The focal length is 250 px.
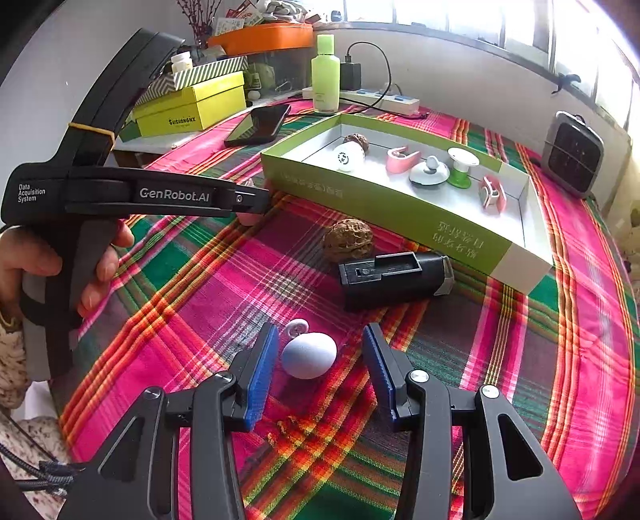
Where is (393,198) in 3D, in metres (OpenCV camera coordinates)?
(0.050, -0.046, 0.152)

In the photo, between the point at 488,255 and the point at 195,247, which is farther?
the point at 195,247

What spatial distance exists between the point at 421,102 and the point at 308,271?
60.4cm

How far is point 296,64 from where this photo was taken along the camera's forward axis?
0.508m

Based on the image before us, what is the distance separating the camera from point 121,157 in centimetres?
68.7

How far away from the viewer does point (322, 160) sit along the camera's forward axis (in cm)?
24.5

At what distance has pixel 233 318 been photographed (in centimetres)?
13.7

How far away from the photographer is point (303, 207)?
0.196 metres

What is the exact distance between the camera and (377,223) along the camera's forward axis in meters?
0.175

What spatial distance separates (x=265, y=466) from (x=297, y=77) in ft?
2.574

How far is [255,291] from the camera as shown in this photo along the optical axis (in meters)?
0.148

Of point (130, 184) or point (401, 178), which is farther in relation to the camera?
point (401, 178)

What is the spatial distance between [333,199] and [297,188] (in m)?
0.033

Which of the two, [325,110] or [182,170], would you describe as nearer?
[182,170]

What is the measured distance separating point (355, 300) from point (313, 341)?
0.038 metres

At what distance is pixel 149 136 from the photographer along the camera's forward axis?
1.450 feet

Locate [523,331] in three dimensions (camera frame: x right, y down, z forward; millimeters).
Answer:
(135, 41, 116)

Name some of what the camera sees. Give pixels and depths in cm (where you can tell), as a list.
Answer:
- green box (400, 208): 15.4 cm
- little white egg (309, 355): 10.0 cm
- checked tablecloth (560, 339)
